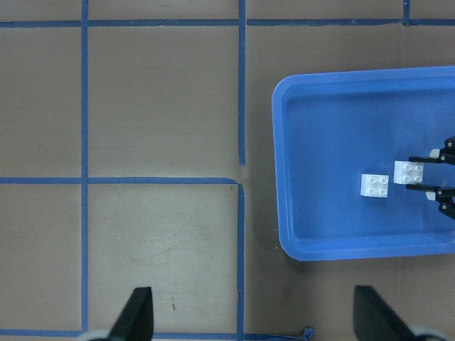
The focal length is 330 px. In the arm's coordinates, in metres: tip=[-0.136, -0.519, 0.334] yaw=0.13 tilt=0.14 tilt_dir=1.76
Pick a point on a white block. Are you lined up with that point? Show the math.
White block: at (375, 185)
Where the gripper would land: (241, 215)
Error right in the picture: about 0.193 m
Error up in the picture: about 0.043 m
Picture right, in the arm's axes = (cos(yaw), sin(yaw)) = (cos(0.13), sin(0.13)) = (0.992, 0.130)
Picture up, in the arm's axes = (-sin(yaw), cos(yaw)) = (-0.130, 0.992)
Move = error right * picture right + error up * picture up = 0.193 * (0.992, 0.130) + 0.043 * (-0.130, 0.992) = (0.186, 0.068) m
Goal = tip + move = (-0.136, -0.519) + (0.186, 0.068) = (0.050, -0.451) m
Distance to move = sqrt(0.186^2 + 0.068^2) = 0.198 m
Lined up (within 0.02 m)? 0.198 >= 0.02, so no
